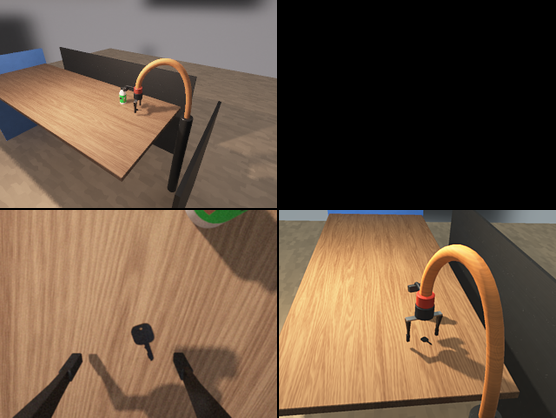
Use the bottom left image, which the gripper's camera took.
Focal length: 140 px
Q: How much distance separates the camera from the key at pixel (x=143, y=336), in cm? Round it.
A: 17 cm.
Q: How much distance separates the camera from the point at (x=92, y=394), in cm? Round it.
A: 20 cm.
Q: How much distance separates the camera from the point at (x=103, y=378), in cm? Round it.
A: 19 cm.
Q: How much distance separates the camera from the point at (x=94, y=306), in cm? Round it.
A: 17 cm.
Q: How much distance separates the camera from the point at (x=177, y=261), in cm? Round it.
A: 15 cm.
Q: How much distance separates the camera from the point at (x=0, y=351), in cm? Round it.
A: 18 cm.
